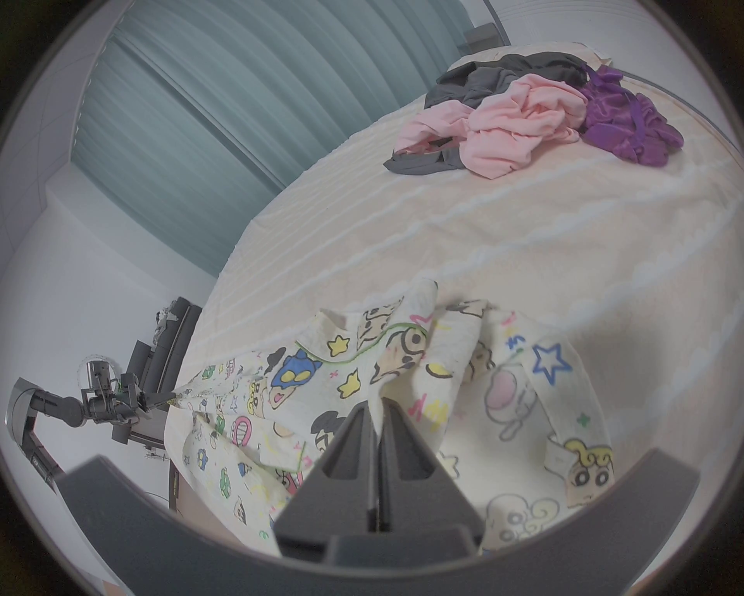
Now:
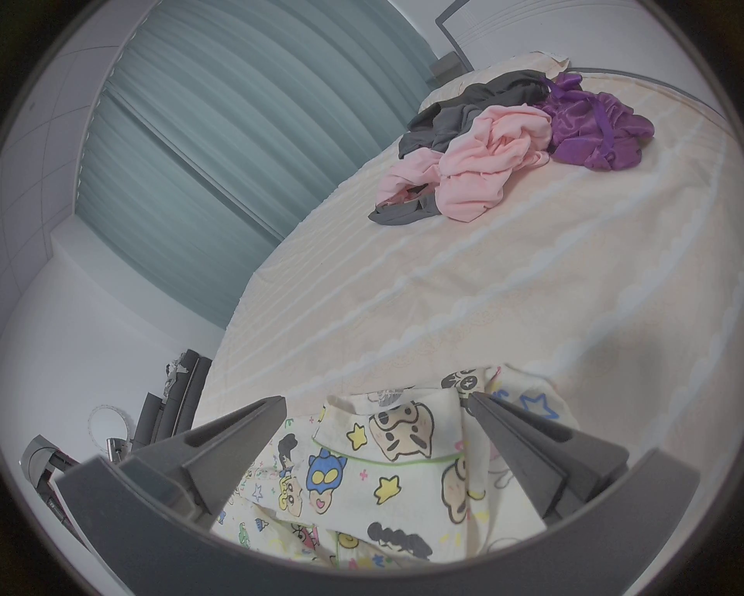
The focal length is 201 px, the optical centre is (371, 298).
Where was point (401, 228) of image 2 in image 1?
[418, 178]
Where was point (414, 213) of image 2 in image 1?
[435, 164]
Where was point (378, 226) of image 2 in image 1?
[392, 175]
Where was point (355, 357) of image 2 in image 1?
[359, 297]
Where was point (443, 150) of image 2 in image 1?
[474, 106]
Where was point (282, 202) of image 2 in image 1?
[289, 149]
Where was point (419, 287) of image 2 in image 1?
[434, 233]
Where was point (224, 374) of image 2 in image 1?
[215, 318]
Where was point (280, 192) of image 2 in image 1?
[288, 139]
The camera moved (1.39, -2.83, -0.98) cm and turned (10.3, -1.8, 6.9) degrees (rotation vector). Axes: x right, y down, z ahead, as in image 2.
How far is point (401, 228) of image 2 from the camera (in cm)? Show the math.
Same point in image 1: (418, 178)
Lens distortion: too large to triangulate
Depth by eye ≈ 32.3 cm
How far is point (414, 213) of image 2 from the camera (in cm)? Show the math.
Same point in image 1: (435, 164)
Lens distortion: too large to triangulate
Depth by eye ≈ 30.9 cm
